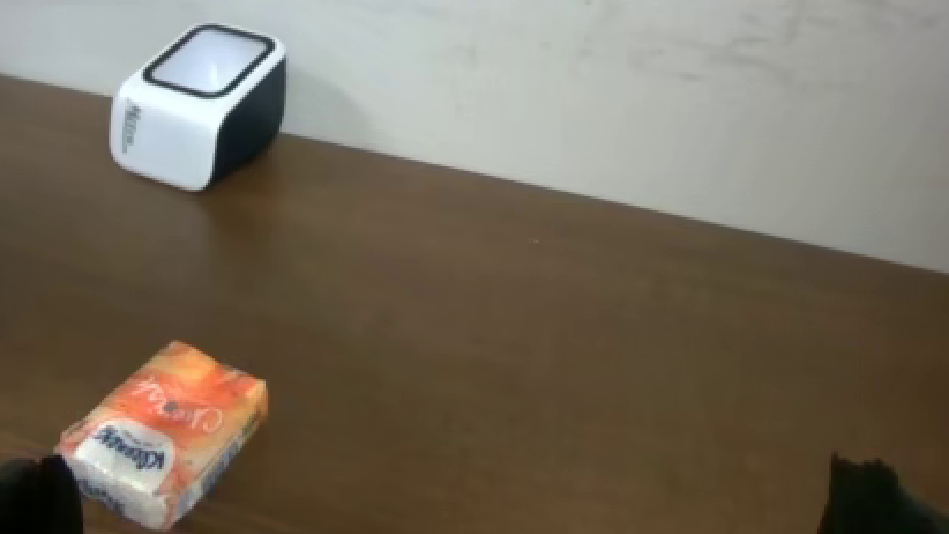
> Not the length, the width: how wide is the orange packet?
7.5 centimeters
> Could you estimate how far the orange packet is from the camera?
29.2 centimeters
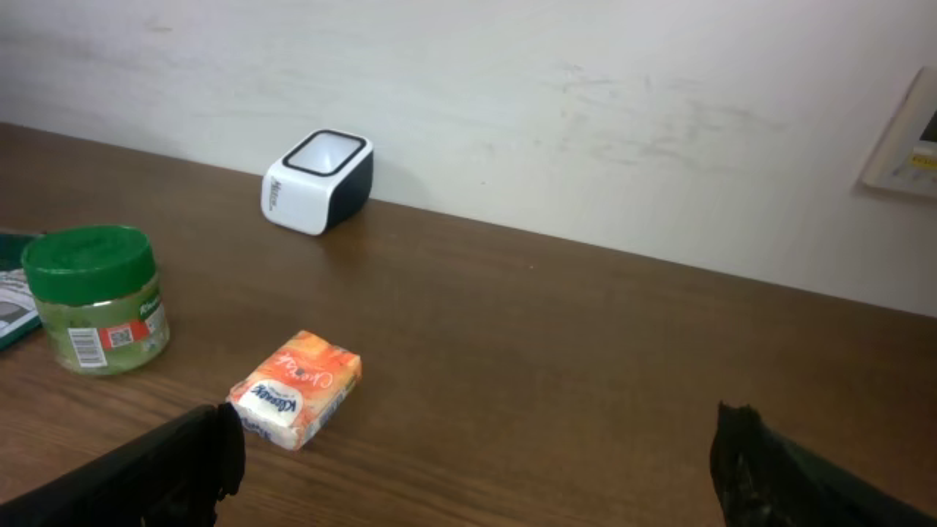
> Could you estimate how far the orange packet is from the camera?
29.2 centimeters
